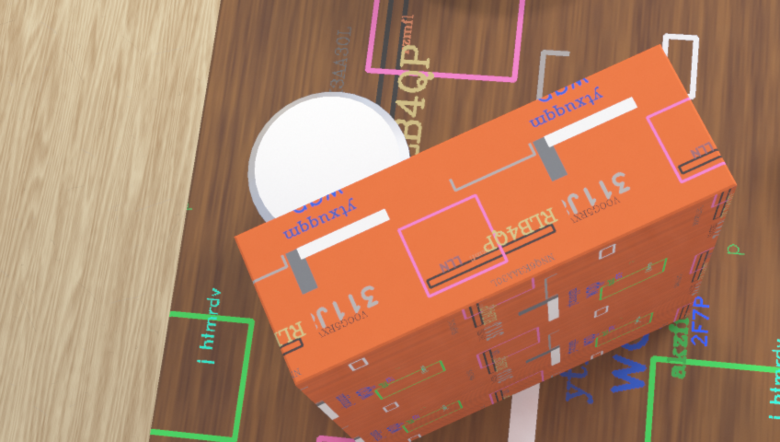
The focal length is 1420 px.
depth margin the spot at (684, 348) over the box near (497, 254):
0.20m
depth margin the spot at (192, 150) over the spot at (429, 170):
0.93m
depth margin the spot at (252, 417) over the spot at (587, 296):
0.15m
est. distance the spot at (252, 417) to the box near (497, 254):
0.25m
the spot at (503, 354) camera depth:
0.61m
the spot at (601, 343) depth (from camera):
0.68m
